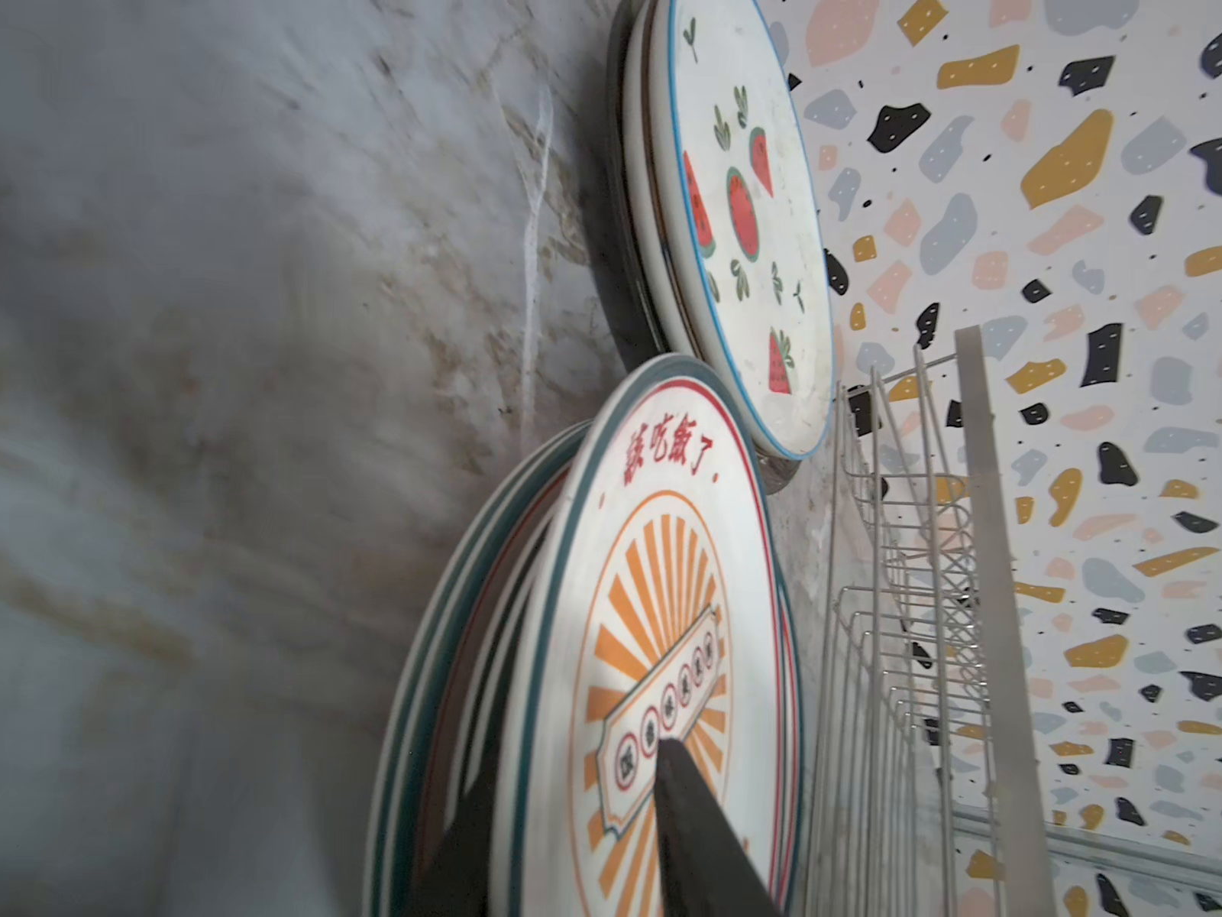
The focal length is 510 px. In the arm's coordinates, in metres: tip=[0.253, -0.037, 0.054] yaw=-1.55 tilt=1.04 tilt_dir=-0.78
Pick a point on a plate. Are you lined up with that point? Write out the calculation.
Plate: pixel (730, 170)
Going straight down, the gripper lands at: (557, 773)
Offset right in the image ≈ 0.128 m
Offset up in the image ≈ 0.210 m
Image right, in the arm's axes = (cos(yaw), sin(yaw)) = (cos(-1.55), sin(-1.55)) = (0.021, -1.000)
Image up, in the arm's axes = (-sin(yaw), cos(yaw)) = (1.000, 0.021)
Move = offset right · image right + offset up · image up = 0.128 · (0.021, -1.000) + 0.210 · (1.000, 0.021) = (0.213, -0.124) m
Target = tip + move = (0.253, -0.037) + (0.213, -0.124) = (0.466, -0.161) m
Length of the move = √(0.213² + (-0.124)²) = 0.246 m
Lined up (within 0.02 m)? 0.246 ≥ 0.02, so no
